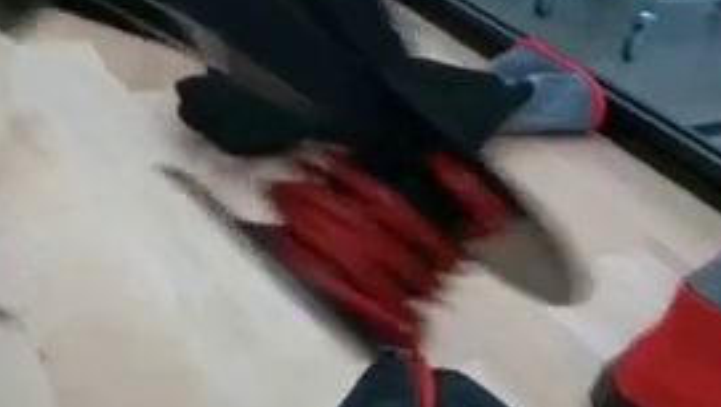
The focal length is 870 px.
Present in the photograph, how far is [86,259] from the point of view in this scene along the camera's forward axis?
299 mm

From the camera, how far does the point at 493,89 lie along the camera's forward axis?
1.487 feet

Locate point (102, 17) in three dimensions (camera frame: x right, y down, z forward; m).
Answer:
(-0.047, -0.034, 0.158)

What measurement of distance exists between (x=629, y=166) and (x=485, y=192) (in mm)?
325

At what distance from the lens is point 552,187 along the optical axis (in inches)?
15.94

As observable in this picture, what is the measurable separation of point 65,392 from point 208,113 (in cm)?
16.4

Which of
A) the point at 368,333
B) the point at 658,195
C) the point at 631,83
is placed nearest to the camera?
the point at 368,333

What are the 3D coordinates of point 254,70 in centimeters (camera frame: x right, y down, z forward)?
(-1.7, -2.0, 13.4)

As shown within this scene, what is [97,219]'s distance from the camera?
1.053ft

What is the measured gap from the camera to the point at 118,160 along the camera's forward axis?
0.359 m

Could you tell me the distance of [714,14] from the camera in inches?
138.22

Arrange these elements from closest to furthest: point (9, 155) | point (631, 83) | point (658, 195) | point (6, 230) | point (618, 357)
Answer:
point (618, 357)
point (6, 230)
point (9, 155)
point (658, 195)
point (631, 83)

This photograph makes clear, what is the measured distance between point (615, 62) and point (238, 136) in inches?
104.90

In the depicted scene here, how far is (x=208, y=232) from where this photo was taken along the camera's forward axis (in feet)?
1.072

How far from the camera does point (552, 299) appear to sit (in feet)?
0.463

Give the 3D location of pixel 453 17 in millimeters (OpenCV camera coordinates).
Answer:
(59, -118, 559)

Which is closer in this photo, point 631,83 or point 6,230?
point 6,230

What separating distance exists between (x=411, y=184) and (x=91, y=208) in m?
0.217

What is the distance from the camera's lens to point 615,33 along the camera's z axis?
3.073 m

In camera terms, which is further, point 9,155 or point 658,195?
point 658,195

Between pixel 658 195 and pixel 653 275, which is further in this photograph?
pixel 658 195

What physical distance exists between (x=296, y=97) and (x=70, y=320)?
16.9cm

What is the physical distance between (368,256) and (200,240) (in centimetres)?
19.0
